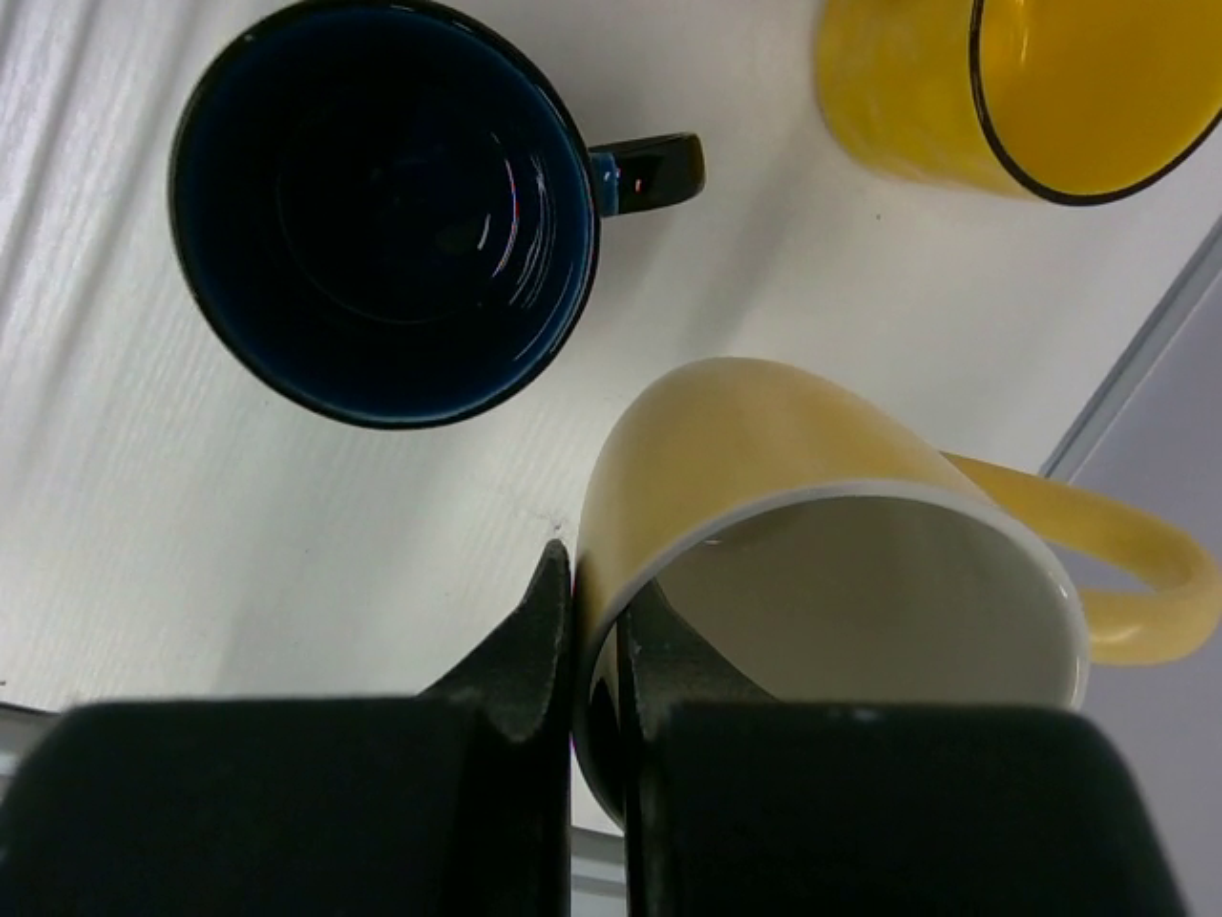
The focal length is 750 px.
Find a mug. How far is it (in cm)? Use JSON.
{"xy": [392, 195], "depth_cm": 22.6}
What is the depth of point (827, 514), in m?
0.172
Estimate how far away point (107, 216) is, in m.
0.216
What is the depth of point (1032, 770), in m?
0.032
